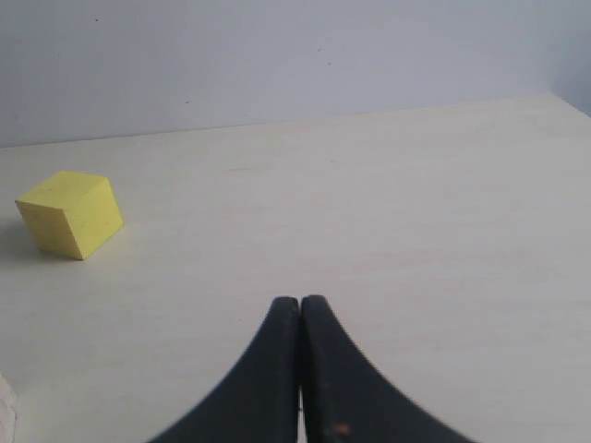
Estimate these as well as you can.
What's the depth of the point at <98, 153> in this frame?
=> 25.5 inches
is the camera less than 30 inches away from the point at <307, 179>
Yes or no?
=> yes
Estimate the distance from the camera to the point at <153, 377>.
=> 12.8 inches
depth of the point at <213, 222> relative to the point at <428, 355>, how much more
=> 6.2 inches
Which has the larger depth value, the point at <362, 189> or the point at <261, 412>?
=> the point at <362, 189>
What is the true 3D distance from the point at <261, 412> to the point at <153, 377>?
=> 11.4 inches
